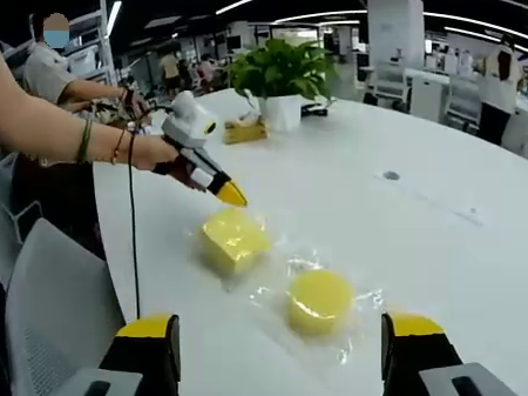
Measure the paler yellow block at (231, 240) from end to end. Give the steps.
True size ~ 9.8 cm
Opposite edges: (209, 262), (252, 220)
Apparent size = sqrt((252 - 209)**2 + (262 - 220)**2) = 60 px
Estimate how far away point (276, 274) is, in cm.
35.2
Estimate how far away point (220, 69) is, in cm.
483.0
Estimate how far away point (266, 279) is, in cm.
34.6
